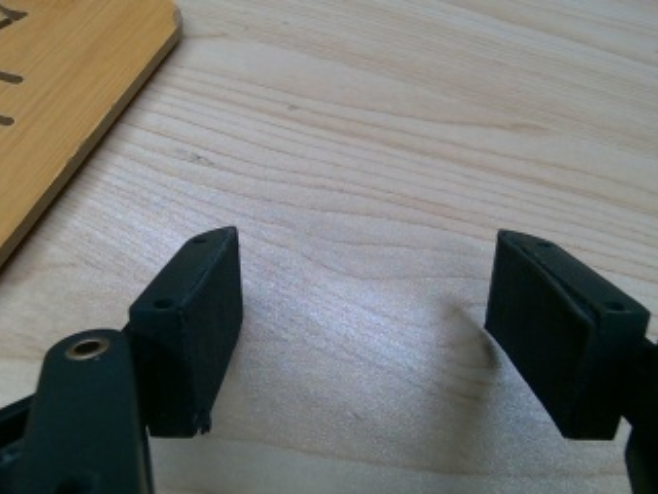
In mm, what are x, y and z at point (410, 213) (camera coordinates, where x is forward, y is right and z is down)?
(124, 23, -9)

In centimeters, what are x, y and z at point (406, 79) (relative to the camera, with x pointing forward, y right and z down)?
(15.1, 2.6, -5.7)

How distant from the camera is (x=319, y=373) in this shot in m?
0.101

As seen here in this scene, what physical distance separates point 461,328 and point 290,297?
0.139 ft

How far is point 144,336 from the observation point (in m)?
0.063

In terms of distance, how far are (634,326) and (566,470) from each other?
4.7 cm

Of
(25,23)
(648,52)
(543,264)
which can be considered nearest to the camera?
(543,264)

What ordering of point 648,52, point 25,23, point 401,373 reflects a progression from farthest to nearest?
point 648,52 → point 25,23 → point 401,373

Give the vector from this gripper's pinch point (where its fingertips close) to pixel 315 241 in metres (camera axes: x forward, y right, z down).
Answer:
(0.005, -0.013, -0.008)

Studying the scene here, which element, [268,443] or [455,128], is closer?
[268,443]

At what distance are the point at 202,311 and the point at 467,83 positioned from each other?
0.126 m

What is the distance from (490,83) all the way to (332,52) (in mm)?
56

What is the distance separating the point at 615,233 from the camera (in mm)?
126

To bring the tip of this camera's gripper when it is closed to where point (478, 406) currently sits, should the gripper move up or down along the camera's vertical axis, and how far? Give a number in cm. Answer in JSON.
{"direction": "down", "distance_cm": 2.9}

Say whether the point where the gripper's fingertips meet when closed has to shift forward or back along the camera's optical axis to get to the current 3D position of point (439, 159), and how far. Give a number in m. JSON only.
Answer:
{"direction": "forward", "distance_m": 0.022}

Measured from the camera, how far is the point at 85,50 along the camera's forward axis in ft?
0.450

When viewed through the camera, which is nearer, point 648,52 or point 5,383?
point 5,383

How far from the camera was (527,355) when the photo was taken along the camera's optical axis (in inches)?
3.23

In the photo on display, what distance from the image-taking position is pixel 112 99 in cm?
12.8

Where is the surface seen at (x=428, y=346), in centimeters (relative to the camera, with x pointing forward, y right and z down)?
(10.6, 2.4, 2.4)

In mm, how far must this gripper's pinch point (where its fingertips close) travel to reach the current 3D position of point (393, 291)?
9

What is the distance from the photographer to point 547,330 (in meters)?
0.076

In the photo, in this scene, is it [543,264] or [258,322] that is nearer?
[543,264]

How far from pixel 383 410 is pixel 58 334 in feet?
0.248

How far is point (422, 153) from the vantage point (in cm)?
13.5

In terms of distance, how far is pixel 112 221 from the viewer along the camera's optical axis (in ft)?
0.384
